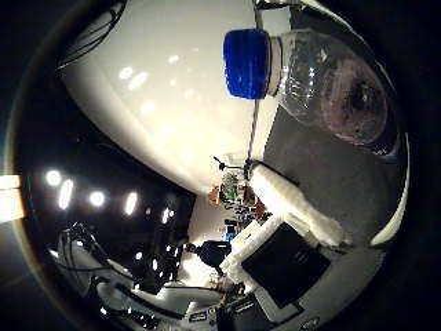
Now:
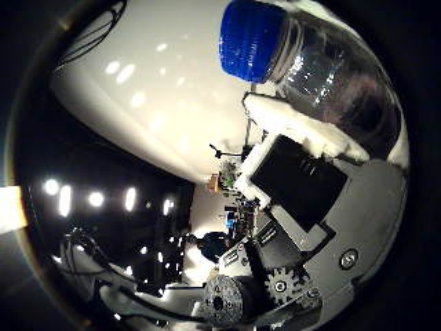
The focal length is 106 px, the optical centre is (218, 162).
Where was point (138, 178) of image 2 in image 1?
[140, 183]
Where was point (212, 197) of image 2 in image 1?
[213, 209]
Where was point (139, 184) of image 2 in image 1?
[141, 188]
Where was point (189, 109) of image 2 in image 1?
[197, 122]
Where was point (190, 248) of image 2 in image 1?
[186, 259]
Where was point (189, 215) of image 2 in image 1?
[188, 226]
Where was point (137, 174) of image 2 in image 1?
[139, 179]
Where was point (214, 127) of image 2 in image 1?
[219, 140]
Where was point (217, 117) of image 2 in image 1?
[222, 131]
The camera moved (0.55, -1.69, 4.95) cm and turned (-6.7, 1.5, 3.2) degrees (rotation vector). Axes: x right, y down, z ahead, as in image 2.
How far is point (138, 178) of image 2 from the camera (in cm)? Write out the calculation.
In image 1: (140, 183)
Lens distortion: too large to triangulate
Estimated depth: about 310.1 cm
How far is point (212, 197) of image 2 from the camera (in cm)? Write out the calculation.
In image 1: (213, 209)
Lens distortion: small
Corrected for the turn = (213, 209) rotated by (6.7, -1.5, -3.2) degrees = (213, 195)
Disparity in y = 195 - 197 = -2 px, too small to triangulate
Estimated depth: about 623.7 cm
